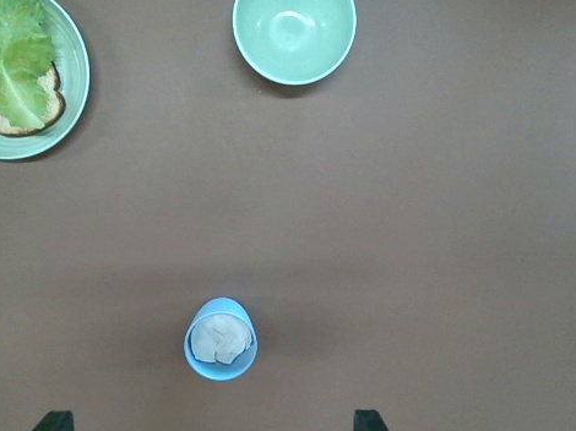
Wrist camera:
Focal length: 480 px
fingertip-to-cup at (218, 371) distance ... 378 mm
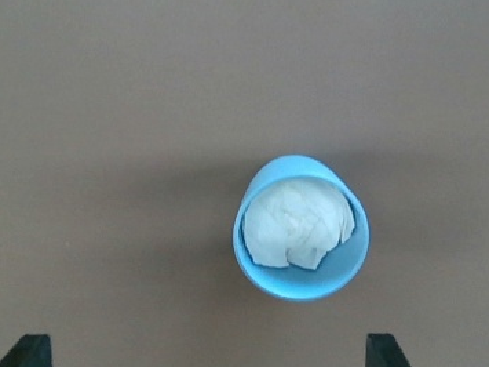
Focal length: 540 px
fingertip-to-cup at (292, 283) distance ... 175 mm
